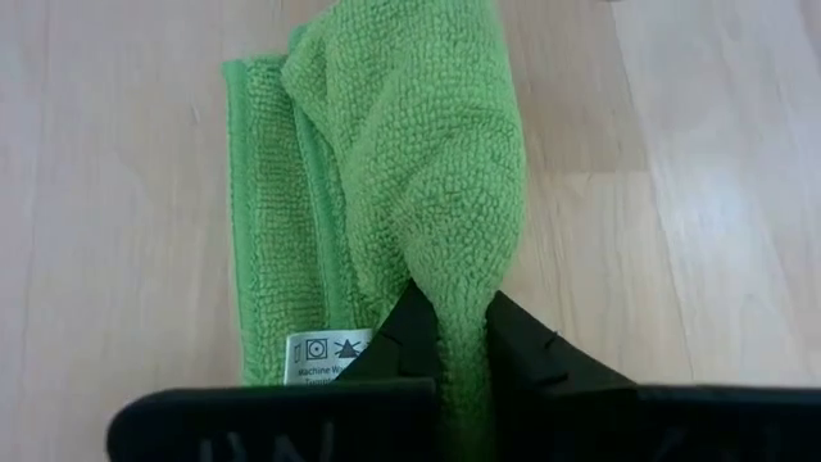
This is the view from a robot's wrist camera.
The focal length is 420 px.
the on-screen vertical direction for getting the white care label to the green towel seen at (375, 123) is up
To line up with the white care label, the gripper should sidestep left.
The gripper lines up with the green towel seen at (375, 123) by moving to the left.
